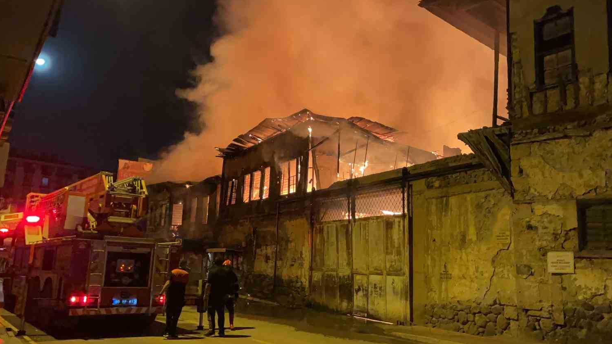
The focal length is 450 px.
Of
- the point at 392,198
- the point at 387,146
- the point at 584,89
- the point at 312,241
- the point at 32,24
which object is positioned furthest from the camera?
the point at 387,146

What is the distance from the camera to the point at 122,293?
9793 millimetres

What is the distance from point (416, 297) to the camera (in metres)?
12.3

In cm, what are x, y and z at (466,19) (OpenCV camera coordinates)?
(476, -453, 1319)

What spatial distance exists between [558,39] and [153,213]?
27.4m

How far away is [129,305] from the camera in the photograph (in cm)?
985

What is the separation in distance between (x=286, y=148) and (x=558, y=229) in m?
12.2

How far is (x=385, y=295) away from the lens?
1334 cm

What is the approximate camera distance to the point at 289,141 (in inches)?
770

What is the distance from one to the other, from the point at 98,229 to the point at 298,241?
344 inches

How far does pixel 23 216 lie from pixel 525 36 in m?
14.5

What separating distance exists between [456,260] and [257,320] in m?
6.21

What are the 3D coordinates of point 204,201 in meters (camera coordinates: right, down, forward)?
(-6.28, 1.84, 27.78)

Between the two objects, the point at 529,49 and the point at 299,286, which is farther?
the point at 299,286

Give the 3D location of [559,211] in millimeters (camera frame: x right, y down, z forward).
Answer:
(5483, 854, 9559)

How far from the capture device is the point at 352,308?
14530 mm

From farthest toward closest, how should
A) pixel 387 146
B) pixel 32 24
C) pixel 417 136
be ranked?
pixel 417 136, pixel 387 146, pixel 32 24

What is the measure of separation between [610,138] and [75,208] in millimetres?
12037

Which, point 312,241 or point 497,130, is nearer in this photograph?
point 497,130

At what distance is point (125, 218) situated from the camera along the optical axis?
10617 millimetres

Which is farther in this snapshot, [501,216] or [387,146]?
[387,146]

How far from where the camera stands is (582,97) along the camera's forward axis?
31.1 feet

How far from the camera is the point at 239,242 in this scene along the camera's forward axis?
2140cm
